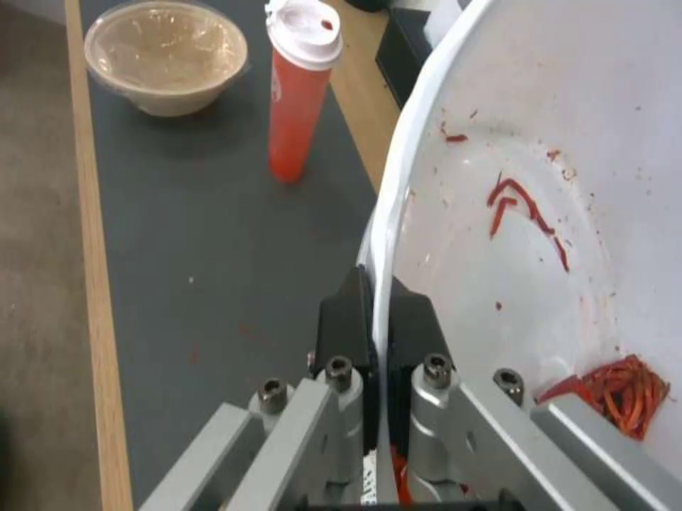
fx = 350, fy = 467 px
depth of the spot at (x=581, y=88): 17.5 cm
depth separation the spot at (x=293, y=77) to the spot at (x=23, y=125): 84.4 cm
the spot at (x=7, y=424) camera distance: 92.1 cm
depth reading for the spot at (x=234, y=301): 44.3 cm
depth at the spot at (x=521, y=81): 16.9 cm
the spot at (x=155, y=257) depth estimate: 43.1 cm
